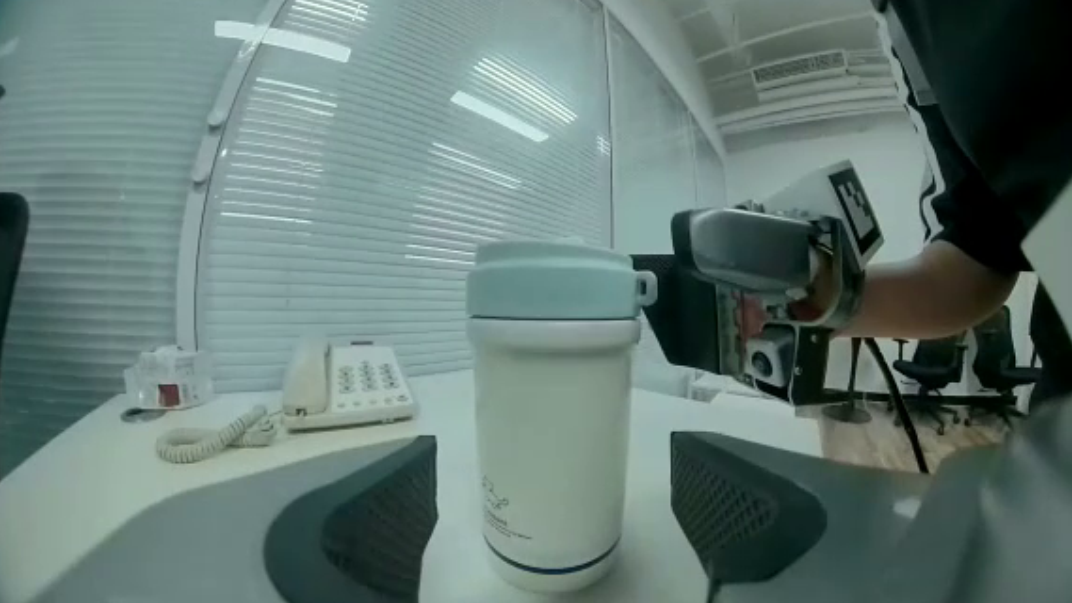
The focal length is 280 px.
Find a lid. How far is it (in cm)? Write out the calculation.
Position in the image: (520, 277)
Edges: (556, 242), (556, 317)
Span in the image = 317 - 242 = 75 px
Physical span ≈ 3.2 cm
Distance from the camera = focal length × physical span / span in the image = 280 × 3.2 / 75 = 11.9 cm
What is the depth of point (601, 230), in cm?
97.7
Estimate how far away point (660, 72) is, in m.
1.385
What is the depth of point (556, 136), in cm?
81.0
